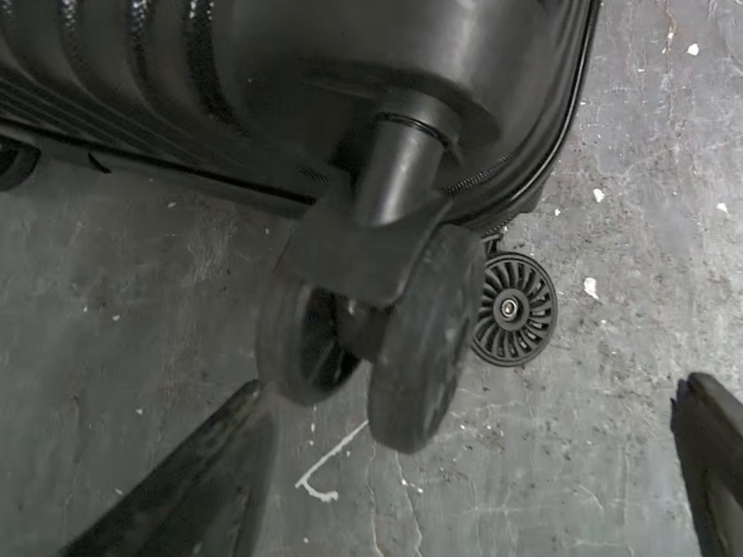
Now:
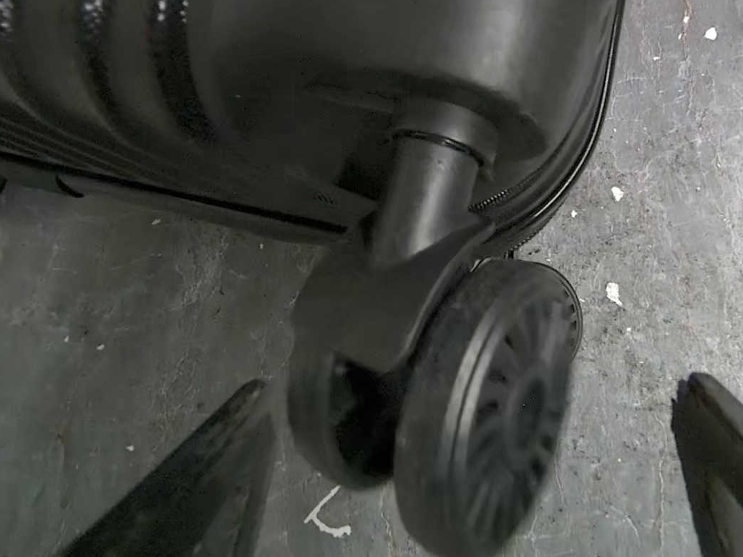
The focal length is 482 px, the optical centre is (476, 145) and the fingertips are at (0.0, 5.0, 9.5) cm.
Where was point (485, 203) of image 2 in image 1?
[459, 186]
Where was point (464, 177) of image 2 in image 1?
[431, 155]
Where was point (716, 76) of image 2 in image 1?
[696, 89]
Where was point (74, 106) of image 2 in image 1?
[119, 86]
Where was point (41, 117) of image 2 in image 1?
[91, 94]
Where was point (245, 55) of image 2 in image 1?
[258, 47]
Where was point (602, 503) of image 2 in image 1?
[571, 481]
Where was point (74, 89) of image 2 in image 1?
[121, 71]
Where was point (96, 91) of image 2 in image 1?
[139, 73]
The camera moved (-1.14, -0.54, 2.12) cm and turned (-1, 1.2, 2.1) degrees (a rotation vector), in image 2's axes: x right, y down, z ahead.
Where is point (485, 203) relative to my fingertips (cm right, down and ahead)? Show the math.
Same point in image 1: (459, 186)
Lens distortion: small
Corrected for the turn = (459, 186) rotated by (1, -1.2, -2.1) degrees = (450, 178)
Shift in x = 450 - 485 = -35 px
Pixels from centre = 450 - 476 = -26 px
Depth = (focal length * move right - pixels from centre * move ahead) / shift = (482 * (-1.14) - (-26) * 2.12) / (-35) = (-549.48 - (-55.12)) / (-35) = -494.36 / (-35) = 14.1 cm
Right of the camera = (x - centre x) * depth / focal length = (485 - 476) * 14.1 / 482 = 0.3 cm
Down from the camera = (y - centre y) * depth / focal length = (203 - 145) * 14.1 / 482 = 1.7 cm
Offset = (right, down, depth) - fingertips = (0.3, 1.7, 14.1) - (0.0, 5.0, 9.5) = (0.3, -3.3, 4.6) cm
If I closed now, would that point be between the fingertips? no
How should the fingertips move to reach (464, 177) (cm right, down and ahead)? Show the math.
Same point in image 1: (431, 155)
Lens distortion: small
Corrected for the turn = (431, 155) rotated by (1, -1.2, -2.1) degrees = (421, 148)
Shift in x = 421 - 464 = -43 px
Pixels from centre = 421 - 476 = -55 px
Depth = (focal length * move right - pixels from centre * move ahead) / shift = (482 * (-1.14) - (-55) * 2.12) / (-43) = (-549.48 - (-116.6)) / (-43) = -432.88 / (-43) = 10.1 cm
Right of the camera = (x - centre x) * depth / focal length = (464 - 476) * 10.1 / 482 = -0.3 cm
Down from the camera = (y - centre y) * depth / focal length = (177 - 145) * 10.1 / 482 = 0.7 cm
Offset = (right, down, depth) - fingertips = (-0.3, 0.7, 10.1) - (0.0, 5.0, 9.5) = (-0.3, -4.3, 0.6) cm
If I closed now, would that point be between the fingertips? no
